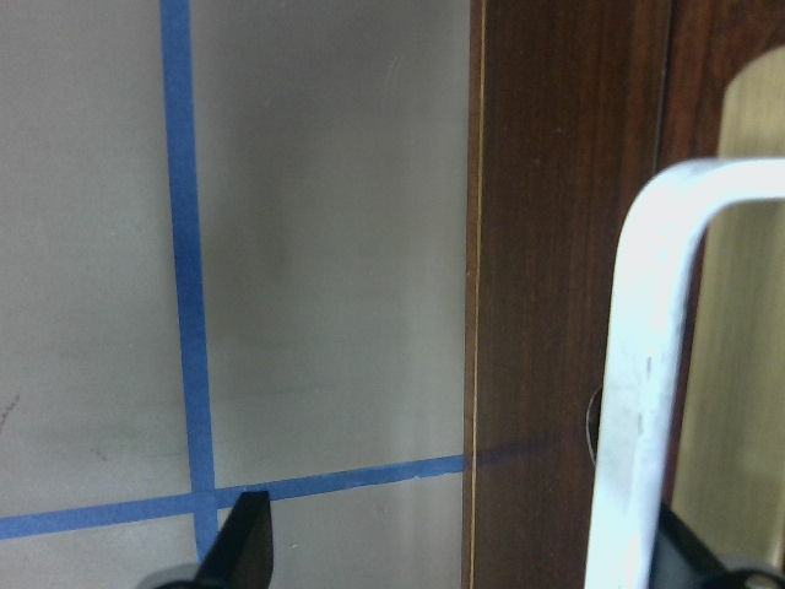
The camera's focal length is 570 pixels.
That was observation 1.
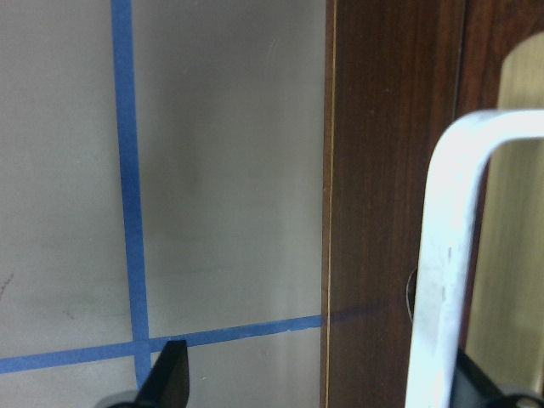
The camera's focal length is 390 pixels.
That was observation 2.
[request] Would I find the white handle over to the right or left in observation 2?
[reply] Right.
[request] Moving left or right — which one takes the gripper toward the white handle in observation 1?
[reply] Right.
